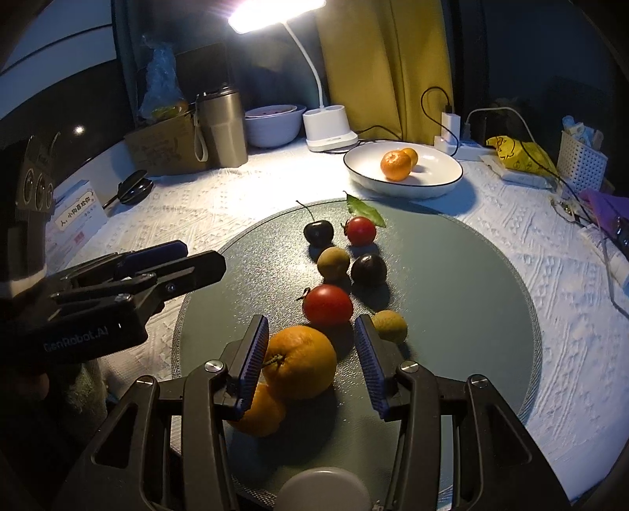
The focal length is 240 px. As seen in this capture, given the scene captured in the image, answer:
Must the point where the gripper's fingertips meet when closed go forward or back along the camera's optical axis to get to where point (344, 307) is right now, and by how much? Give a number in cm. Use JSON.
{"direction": "forward", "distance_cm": 2.6}

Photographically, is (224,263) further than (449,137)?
No

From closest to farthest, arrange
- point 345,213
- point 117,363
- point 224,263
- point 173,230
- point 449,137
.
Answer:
point 224,263 < point 117,363 < point 345,213 < point 173,230 < point 449,137

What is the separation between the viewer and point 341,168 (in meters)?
0.38

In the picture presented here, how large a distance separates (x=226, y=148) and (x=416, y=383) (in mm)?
455

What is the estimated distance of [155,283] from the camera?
0.322 feet

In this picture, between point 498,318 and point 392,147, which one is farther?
point 392,147

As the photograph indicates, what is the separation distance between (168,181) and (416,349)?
53.7cm

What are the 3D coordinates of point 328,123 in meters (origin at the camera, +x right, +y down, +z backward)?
(0.036, -0.274, -0.444)

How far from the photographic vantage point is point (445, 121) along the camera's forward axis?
370 millimetres

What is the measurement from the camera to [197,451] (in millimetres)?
39

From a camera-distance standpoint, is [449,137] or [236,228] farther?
[449,137]

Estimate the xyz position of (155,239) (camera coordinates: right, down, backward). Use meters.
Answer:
(-0.218, -0.025, -0.289)

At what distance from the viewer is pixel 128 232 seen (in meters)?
0.32

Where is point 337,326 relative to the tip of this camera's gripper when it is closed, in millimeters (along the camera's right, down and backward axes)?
(18, 13, -39)

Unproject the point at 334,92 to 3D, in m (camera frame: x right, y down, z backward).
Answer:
(0.050, -0.358, -0.437)

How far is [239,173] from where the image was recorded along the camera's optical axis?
0.40 meters

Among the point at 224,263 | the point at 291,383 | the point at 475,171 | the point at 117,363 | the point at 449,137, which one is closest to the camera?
the point at 291,383

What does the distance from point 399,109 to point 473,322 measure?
0.46 m

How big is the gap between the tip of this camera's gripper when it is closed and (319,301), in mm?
29

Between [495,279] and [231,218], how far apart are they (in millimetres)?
304

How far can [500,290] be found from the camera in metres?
0.16

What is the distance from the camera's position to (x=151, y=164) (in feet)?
1.51

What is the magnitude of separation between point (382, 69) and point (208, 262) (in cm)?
46.8

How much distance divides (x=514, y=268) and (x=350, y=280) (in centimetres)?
16.8

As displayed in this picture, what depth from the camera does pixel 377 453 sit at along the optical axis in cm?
10.0

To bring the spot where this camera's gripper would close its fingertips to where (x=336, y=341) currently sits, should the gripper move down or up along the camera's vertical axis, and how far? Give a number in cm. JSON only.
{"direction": "down", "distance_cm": 2.2}
